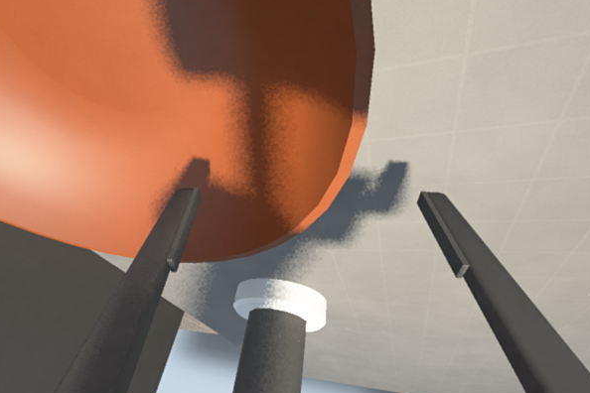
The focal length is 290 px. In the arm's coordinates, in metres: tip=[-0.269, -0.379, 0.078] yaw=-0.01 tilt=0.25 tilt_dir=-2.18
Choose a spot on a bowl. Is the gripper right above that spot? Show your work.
Bowl: pixel (161, 78)
Spot straight below the gripper: (315, 135)
Gap right in the picture ≈ -0.063 m
Gap up in the picture ≈ 0.024 m
Picture right, in the arm's axes = (cos(yaw), sin(yaw)) = (cos(-0.01), sin(-0.01)) = (1.000, -0.010)
Picture up, in the arm's axes = (-sin(yaw), cos(yaw)) = (0.010, 1.000)
Move = gap right * picture right + gap up * picture up = -0.063 * (1.000, -0.010) + 0.024 * (0.010, 1.000) = (-0.063, 0.025) m
Goal = tip + move = (-0.269, -0.379) + (-0.063, 0.025) = (-0.332, -0.354) m
Distance to move = sqrt((-0.063)^2 + 0.025^2) = 0.068 m
Lined up (within 0.02 m)? 0.068 >= 0.02, so no
